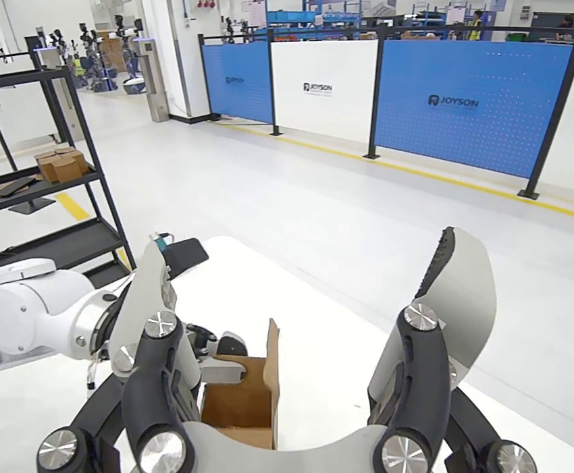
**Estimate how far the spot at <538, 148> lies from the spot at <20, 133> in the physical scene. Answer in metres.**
Approximately 4.995 metres.

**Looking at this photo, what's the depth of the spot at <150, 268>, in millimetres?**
Approximately 113 millimetres.

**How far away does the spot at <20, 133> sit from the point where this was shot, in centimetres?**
Approximately 357.2 centimetres.

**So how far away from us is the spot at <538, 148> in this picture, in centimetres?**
Approximately 220.3 centimetres.

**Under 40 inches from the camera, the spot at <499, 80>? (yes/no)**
No.

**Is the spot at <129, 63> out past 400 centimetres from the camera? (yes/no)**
Yes.

